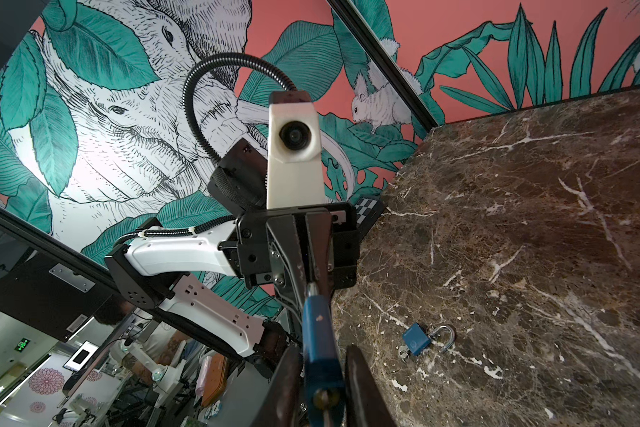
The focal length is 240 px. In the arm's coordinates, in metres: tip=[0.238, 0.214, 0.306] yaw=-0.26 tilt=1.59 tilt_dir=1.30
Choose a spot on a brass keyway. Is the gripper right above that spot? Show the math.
Brass keyway: pixel (321, 399)
Spot straight below the gripper: below the picture
Gap right in the picture ≈ 0.009 m
Gap up in the picture ≈ -0.020 m (measured in the arm's xy plane; from this camera angle, the point appears above the landing spot)
Picture right, in the arm's axes = (cos(yaw), sin(yaw)) = (cos(-0.26), sin(-0.26)) = (0.966, -0.257)
Picture up, in the arm's axes = (-sin(yaw), cos(yaw)) = (0.257, 0.966)
Move = gap right * picture right + gap up * picture up = 0.009 * (0.966, -0.257) + (-0.020) * (0.257, 0.966) = (0.004, -0.022) m
New position = tip + move = (0.238, 0.214) + (0.004, -0.022) = (0.242, 0.192) m
Length of the move = sqrt(0.004^2 + (-0.022)^2) = 0.022 m
Lined up (within 0.02 m)? 0.022 >= 0.02, so no
